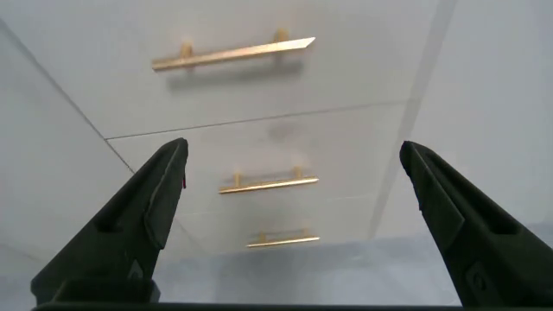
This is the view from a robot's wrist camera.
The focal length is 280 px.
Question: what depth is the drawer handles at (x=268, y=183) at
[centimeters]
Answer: 44.0

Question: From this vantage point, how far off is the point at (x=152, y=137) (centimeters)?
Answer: 35.6

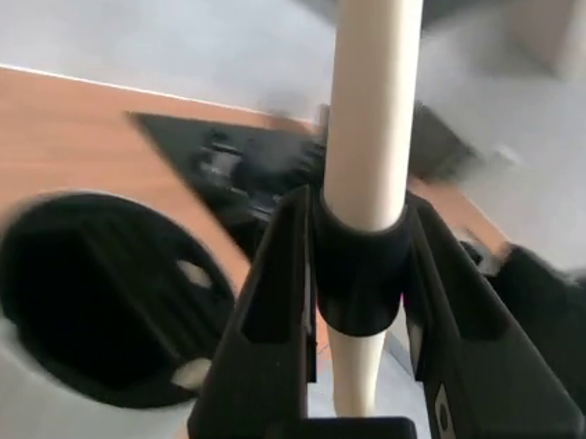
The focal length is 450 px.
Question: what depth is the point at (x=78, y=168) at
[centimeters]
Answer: 51.2

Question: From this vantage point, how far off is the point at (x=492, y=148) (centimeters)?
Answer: 128.9

